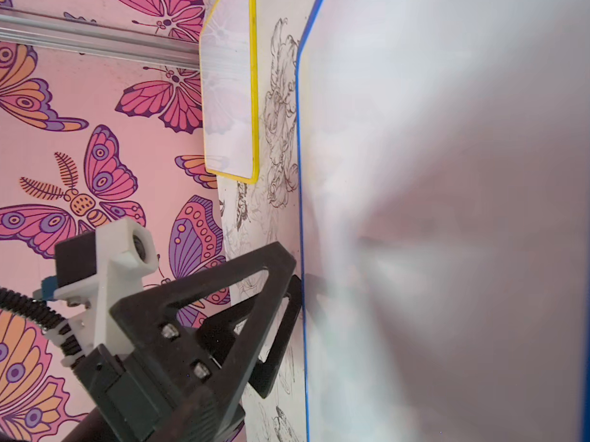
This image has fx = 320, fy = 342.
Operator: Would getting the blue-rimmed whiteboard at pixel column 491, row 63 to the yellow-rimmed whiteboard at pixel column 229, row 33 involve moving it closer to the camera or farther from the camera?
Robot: farther
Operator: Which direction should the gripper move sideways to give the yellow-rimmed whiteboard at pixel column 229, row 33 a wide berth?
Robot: right
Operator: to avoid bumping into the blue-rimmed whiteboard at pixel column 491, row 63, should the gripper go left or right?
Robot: left
